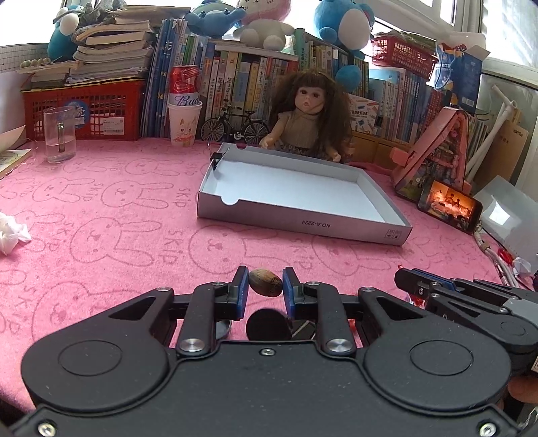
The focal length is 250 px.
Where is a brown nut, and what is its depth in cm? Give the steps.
Location: (264, 281)
Edges: (265, 269), (265, 296)
Apparent size = 296 - 269 = 27 px
Physical size ~ 1.7 cm
Distance from the camera = focal length * physical size / apparent size = 250 * 1.7 / 27 = 15.7 cm
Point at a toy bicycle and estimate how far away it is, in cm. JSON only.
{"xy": [251, 131], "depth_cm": 60.4}
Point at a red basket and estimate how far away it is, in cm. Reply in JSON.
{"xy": [391, 52], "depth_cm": 56.7}
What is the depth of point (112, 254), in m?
0.219
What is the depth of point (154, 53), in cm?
45.5
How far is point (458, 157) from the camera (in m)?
0.445
